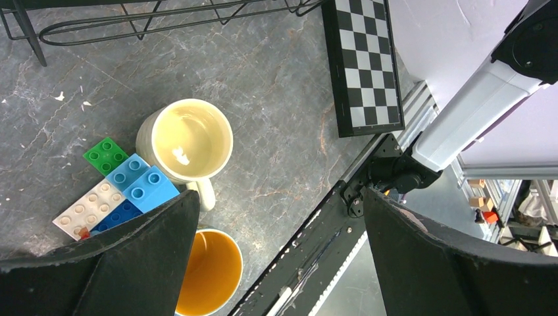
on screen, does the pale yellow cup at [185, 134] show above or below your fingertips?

Above.

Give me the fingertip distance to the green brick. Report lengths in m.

0.245 metres.

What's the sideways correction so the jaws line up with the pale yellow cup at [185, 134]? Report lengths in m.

Left: 0.129 metres.

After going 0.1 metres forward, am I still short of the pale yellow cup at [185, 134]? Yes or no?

Yes.

